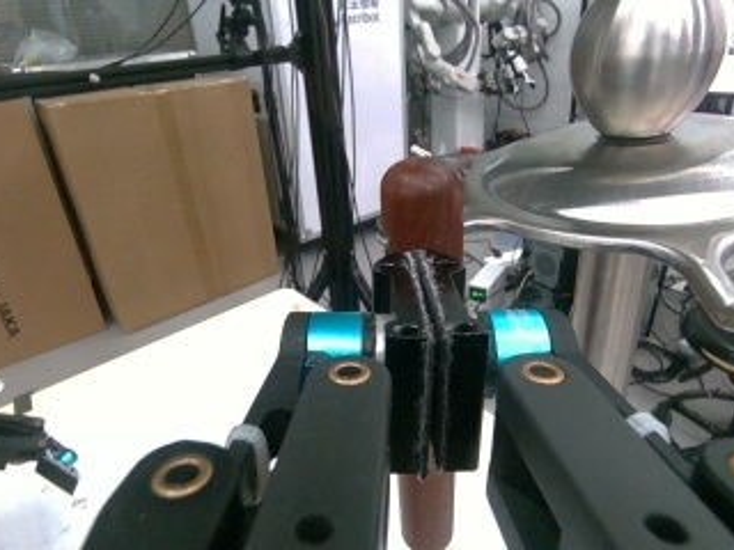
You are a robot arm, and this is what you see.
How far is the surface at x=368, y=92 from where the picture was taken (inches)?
96.5 inches

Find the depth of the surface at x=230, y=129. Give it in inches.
80.3 inches

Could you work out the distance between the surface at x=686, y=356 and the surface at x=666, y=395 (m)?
0.155 metres

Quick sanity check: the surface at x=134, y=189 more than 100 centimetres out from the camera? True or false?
true

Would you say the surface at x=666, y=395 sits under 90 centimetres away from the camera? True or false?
false

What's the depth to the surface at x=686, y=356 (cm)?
156.8 centimetres

